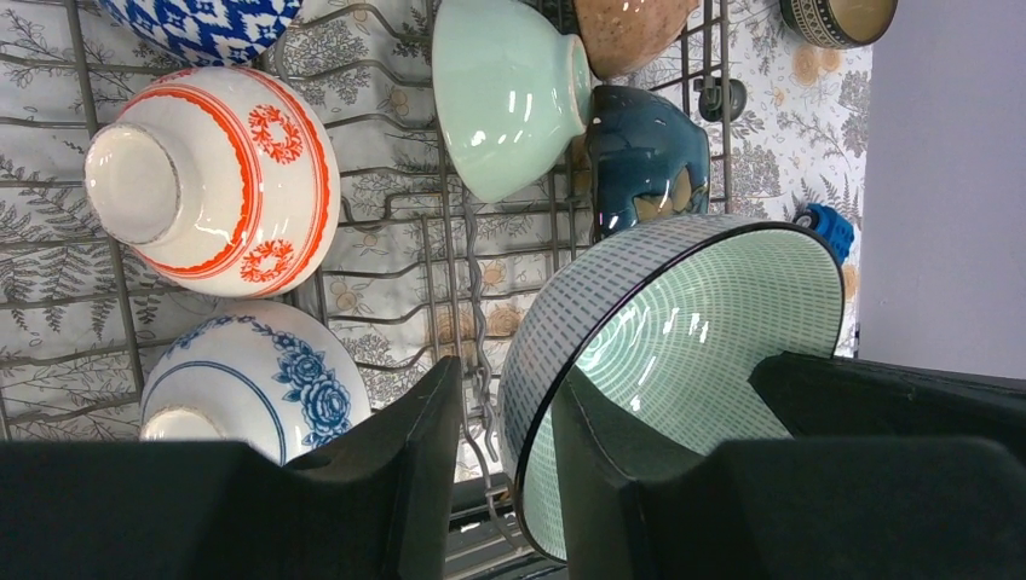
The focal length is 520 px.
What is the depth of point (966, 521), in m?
0.03
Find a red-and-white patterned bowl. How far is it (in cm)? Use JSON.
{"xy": [212, 166], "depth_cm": 20.8}
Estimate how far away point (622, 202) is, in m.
0.29
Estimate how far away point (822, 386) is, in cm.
16.0
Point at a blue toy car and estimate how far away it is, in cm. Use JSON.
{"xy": [842, 236], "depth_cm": 50.1}
